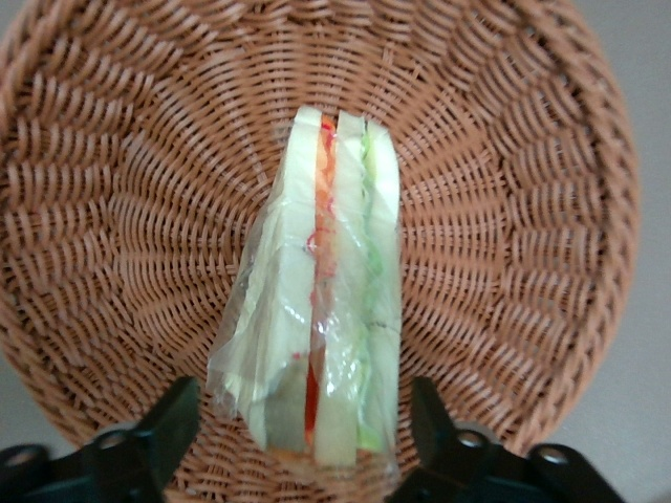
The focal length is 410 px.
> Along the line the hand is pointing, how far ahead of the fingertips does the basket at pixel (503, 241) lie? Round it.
The forward distance from the fingertips along the gripper's axis to the basket at pixel (503, 241) is 6 centimeters.
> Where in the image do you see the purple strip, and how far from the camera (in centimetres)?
I can't tell, because I don't see any purple strip.
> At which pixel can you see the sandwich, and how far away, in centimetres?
(320, 315), 13 centimeters
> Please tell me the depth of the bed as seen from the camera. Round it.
The camera can't see the bed from here.
